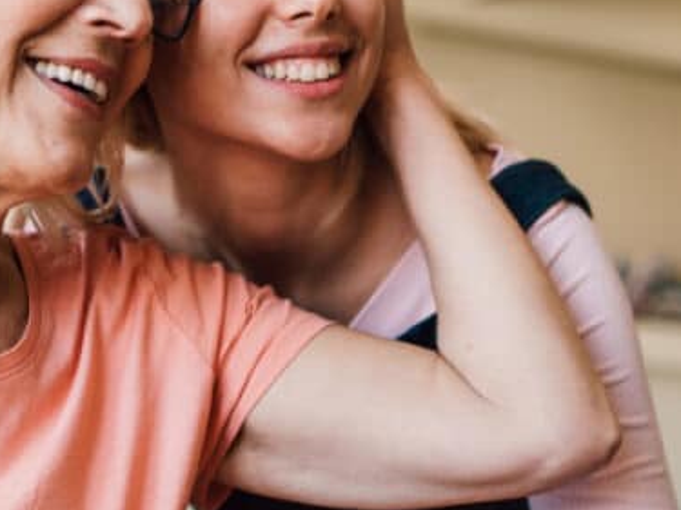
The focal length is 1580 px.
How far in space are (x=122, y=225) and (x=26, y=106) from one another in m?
0.44

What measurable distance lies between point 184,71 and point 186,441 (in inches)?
14.3

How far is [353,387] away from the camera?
1252 mm

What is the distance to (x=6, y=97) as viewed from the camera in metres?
1.11

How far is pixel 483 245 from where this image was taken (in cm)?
130

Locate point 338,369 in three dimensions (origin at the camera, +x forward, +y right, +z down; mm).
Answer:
(1263, -2, 91)

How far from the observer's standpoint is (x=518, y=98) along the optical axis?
18.0 feet

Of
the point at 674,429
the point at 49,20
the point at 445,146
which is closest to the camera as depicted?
the point at 49,20

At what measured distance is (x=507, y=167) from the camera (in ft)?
4.82

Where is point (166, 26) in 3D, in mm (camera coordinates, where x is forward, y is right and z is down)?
(1369, -153, -200)

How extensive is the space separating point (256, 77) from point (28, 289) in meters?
0.29

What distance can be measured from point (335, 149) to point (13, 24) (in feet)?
1.23

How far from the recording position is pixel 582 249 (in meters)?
1.39

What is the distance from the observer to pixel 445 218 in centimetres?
133

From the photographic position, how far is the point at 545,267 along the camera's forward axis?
136 cm

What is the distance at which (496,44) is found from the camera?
5.47 meters

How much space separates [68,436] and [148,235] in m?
0.43

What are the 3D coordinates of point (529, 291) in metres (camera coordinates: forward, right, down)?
(1.27, 0.15, 0.03)

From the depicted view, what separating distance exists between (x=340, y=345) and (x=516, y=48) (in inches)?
171

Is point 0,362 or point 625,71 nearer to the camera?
point 0,362

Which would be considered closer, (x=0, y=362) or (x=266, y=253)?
(x=0, y=362)

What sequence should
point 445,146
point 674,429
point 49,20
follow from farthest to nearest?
1. point 674,429
2. point 445,146
3. point 49,20
